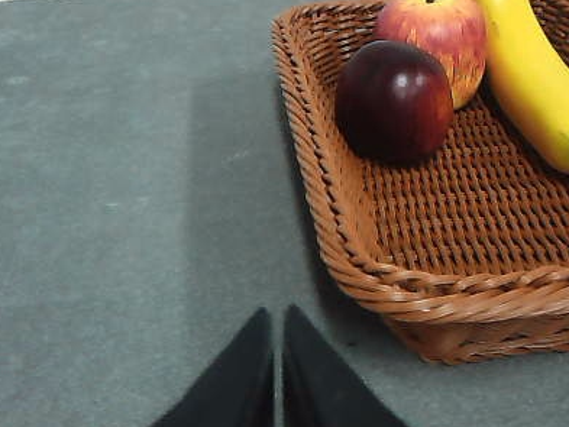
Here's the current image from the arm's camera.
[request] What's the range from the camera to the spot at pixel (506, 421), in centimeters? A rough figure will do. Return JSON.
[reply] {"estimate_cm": 24}
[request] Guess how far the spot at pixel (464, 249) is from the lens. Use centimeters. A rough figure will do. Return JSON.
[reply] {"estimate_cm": 31}
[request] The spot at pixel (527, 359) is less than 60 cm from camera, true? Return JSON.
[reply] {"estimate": true}
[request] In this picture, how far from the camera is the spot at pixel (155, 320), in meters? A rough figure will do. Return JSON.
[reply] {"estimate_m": 0.29}
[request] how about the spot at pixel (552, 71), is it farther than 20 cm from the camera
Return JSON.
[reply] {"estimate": true}
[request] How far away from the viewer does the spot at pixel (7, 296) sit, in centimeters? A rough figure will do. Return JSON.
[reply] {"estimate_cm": 31}
